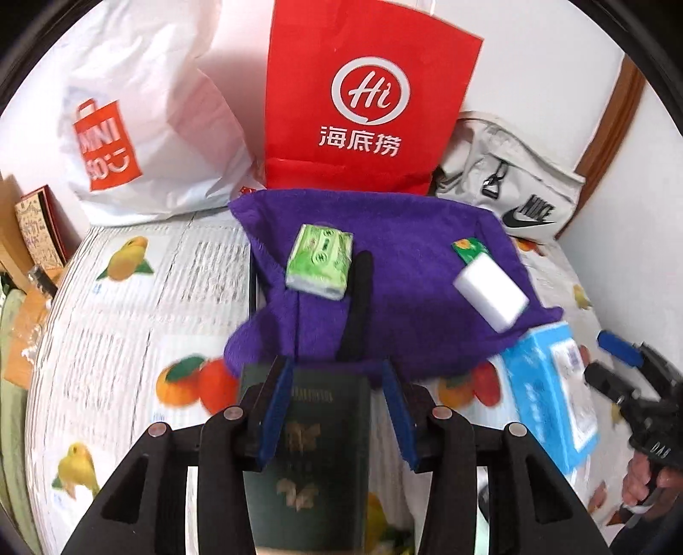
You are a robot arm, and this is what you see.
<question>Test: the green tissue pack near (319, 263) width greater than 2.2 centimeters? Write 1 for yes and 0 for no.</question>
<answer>1</answer>
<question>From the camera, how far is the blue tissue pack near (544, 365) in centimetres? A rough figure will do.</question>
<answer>18</answer>
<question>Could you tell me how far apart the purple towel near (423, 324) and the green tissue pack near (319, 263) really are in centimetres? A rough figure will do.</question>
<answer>12</answer>
